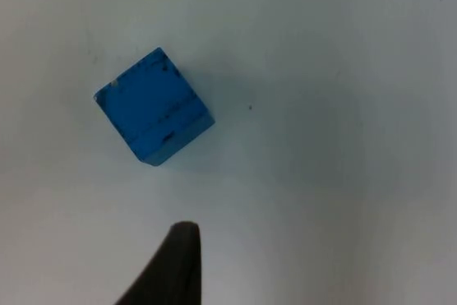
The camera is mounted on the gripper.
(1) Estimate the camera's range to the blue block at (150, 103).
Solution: Roughly 0.288 meters from the viewpoint.
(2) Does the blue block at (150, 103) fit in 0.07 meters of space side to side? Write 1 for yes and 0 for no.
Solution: 1
